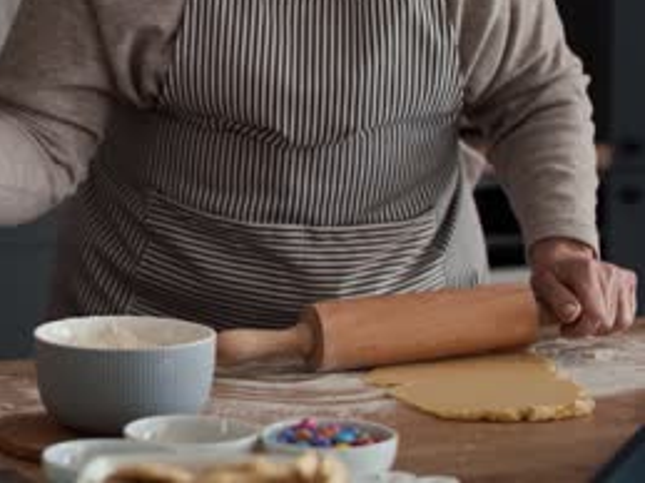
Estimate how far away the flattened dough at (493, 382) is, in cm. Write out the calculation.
Opposite edges: (368, 382), (576, 382)
Real size ≈ 19.4 cm
Size in pixels = 576 - 368 = 208 px
Focal length ≈ 2360 px
Depth = focal length * real size / size in pixels = 2360 * 19.4 / 208 = 220.1 cm
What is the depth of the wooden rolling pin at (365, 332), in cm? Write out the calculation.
Opposite edges: (216, 349), (548, 316)
Real size ≈ 32.6 cm
Size in pixels = sqrt((548 - 216)^2 + (349 - 316)^2) = 334 px
Depth = focal length * real size / size in pixels = 2360 * 32.6 / 334 = 230.3 cm
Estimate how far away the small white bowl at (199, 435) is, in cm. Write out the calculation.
Opposite edges: (122, 430), (260, 434)
Real size ≈ 10.9 cm
Size in pixels = sqrt((260 - 122)^2 + (434 - 430)^2) = 138 px
Depth = focal length * real size / size in pixels = 2360 * 10.9 / 138 = 186.4 cm
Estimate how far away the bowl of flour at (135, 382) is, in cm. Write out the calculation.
Opposite edges: (35, 374), (214, 374)
Real size ≈ 14.9 cm
Size in pixels = 214 - 35 = 179 px
Depth = focal length * real size / size in pixels = 2360 * 14.9 / 179 = 196.4 cm
